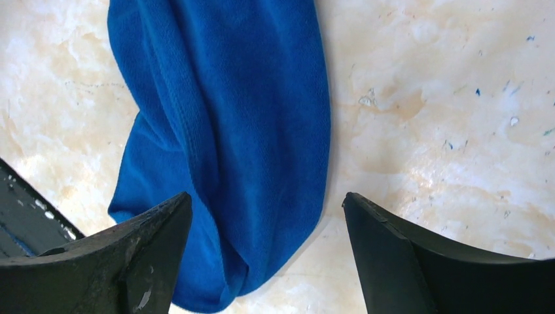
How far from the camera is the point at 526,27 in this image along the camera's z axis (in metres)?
0.15

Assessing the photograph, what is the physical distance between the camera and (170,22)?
0.18 m

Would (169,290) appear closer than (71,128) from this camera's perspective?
Yes

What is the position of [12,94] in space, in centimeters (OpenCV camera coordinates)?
(-26.9, -6.5, 28.4)

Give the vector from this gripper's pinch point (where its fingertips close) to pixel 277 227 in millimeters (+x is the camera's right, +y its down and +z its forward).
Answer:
(3, 30, 58)

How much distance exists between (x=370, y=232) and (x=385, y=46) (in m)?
0.12

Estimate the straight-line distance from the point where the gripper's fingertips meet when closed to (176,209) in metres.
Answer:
0.05

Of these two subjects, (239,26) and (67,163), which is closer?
(239,26)

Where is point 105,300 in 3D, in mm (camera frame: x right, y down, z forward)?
(-44, 36, 71)

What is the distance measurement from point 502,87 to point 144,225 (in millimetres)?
198

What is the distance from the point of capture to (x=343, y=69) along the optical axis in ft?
0.61

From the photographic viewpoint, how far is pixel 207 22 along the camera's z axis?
184 millimetres

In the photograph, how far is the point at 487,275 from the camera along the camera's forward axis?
5.1 centimetres

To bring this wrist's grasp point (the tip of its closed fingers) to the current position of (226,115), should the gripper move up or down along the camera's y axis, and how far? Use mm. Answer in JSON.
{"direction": "up", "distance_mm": 49}

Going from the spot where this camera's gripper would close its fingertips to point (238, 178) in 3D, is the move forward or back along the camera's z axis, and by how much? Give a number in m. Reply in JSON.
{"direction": "forward", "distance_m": 0.050}

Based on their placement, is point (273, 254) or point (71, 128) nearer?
point (273, 254)

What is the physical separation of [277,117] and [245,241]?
9.3 cm

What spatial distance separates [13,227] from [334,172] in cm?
36.5

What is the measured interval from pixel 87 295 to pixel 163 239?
0.04 metres

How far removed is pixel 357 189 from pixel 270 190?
6.1cm

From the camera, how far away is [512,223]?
0.570 ft

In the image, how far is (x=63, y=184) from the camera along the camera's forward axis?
0.29 metres

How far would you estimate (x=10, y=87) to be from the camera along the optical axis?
28.3 centimetres

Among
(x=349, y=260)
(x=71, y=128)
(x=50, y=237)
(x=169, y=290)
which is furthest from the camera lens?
(x=50, y=237)

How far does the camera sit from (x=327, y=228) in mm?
210

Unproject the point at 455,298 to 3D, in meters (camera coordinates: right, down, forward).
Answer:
(0.039, 0.030, 0.060)

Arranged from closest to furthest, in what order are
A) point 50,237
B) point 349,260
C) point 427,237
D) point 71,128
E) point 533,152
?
point 427,237 < point 533,152 < point 349,260 < point 71,128 < point 50,237
